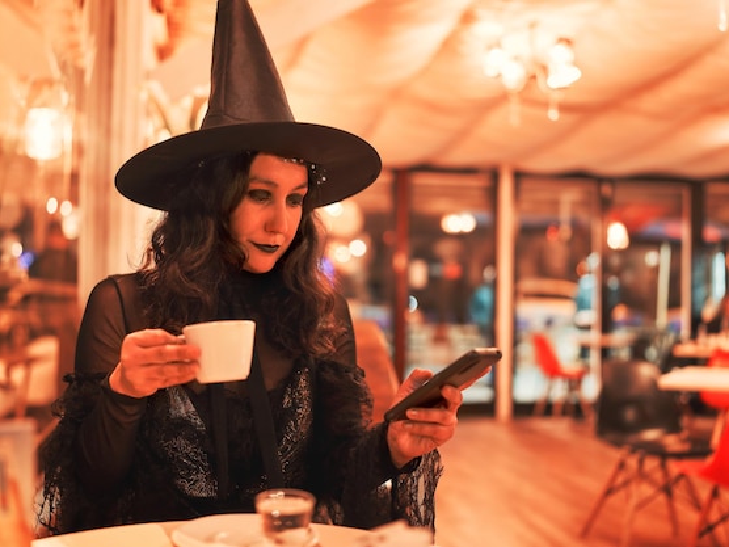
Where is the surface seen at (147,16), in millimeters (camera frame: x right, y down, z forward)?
(-929, -1100, 3089)

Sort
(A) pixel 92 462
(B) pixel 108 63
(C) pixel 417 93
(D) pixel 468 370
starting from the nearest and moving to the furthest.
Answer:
1. (D) pixel 468 370
2. (A) pixel 92 462
3. (B) pixel 108 63
4. (C) pixel 417 93

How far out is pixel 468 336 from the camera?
28.0 feet

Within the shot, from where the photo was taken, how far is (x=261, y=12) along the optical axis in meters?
3.19

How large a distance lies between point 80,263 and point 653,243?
7668mm

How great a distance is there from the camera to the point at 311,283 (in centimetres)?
178

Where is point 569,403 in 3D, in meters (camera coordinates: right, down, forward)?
(2.30, 1.46, 8.22)

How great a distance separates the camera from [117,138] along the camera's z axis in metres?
2.84

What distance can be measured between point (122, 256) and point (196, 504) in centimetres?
167

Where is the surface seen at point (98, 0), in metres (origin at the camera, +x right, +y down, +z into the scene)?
(-1.02, -1.05, 2.77)

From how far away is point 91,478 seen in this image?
54.3 inches

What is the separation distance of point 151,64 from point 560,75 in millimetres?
2194

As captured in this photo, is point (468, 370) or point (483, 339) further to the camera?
point (483, 339)

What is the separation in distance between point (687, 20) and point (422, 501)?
10.7 feet

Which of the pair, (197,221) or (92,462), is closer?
(92,462)

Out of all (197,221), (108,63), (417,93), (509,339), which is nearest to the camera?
(197,221)

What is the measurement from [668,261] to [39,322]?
836cm

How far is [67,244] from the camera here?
227 cm

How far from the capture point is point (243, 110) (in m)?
1.55

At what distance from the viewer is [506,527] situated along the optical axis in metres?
4.12

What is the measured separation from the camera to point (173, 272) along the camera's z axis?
155 cm

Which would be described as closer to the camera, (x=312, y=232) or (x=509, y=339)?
(x=312, y=232)

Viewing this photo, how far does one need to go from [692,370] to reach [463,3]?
9.74 ft
